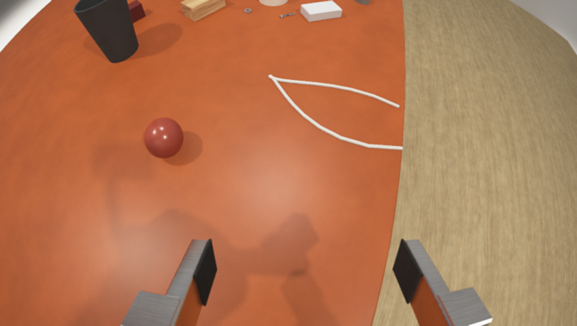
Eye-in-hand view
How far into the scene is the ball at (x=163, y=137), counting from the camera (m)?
~0.220 metres
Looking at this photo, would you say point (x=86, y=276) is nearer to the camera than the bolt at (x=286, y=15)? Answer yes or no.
yes
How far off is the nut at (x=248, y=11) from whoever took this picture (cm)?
~36.4 centimetres
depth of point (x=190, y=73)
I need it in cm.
~30.5 centimetres
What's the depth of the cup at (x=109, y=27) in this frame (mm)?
~259 millimetres
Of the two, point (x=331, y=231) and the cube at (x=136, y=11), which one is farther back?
the cube at (x=136, y=11)
